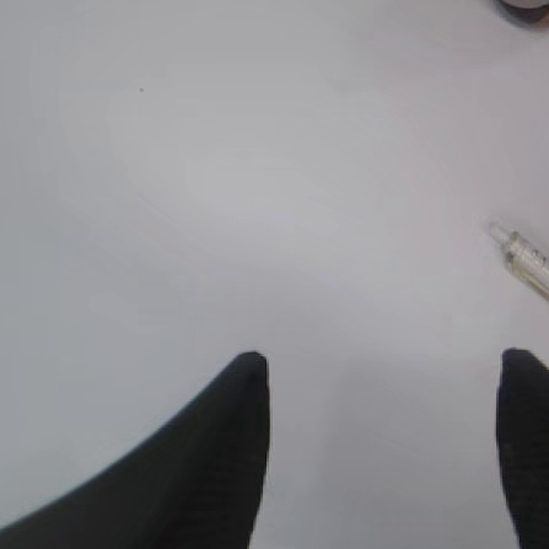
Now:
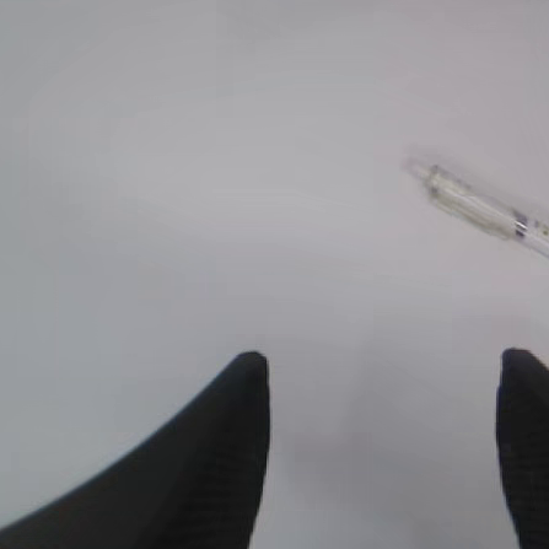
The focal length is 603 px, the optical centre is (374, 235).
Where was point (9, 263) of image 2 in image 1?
[97, 242]
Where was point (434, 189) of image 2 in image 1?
[510, 255]
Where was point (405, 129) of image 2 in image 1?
[493, 192]
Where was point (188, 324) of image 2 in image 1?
[250, 336]
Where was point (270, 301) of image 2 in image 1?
[332, 330]
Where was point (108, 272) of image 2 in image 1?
[187, 269]
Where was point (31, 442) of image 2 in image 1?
[76, 420]
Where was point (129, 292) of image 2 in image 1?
[202, 293]
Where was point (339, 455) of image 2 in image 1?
[367, 496]
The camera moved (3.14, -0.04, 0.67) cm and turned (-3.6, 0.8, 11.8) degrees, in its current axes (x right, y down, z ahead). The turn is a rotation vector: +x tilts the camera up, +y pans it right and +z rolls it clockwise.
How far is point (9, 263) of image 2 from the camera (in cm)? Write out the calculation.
Same point in image 1: (97, 242)
Lens distortion: small
Corrected for the turn = (97, 242) rotated by (3.6, -0.8, -11.8) degrees = (91, 262)
Parallax in x = 91 - 9 = 82 px
Pixels from centre = 91 - 374 = -283 px
Depth = (focal length * move right - pixels from centre * move ahead) / parallax = (603 * 3.14 - (-283) * 0.67) / 82 = (1893.42 - (-189.61)) / 82 = 2083.03 / 82 = 25.4 cm
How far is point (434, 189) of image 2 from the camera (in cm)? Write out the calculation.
Same point in image 1: (510, 255)
Lens distortion: small
Corrected for the turn = (510, 255) rotated by (3.6, -0.8, -11.8) degrees = (499, 190)
Parallax in x = 499 - 434 = 65 px
Pixels from centre = 499 - 374 = 125 px
Depth = (focal length * move right - pixels from centre * move ahead) / parallax = (603 * 3.14 - 125 * 0.67) / 65 = (1893.42 - 83.75) / 65 = 1809.67 / 65 = 27.8 cm
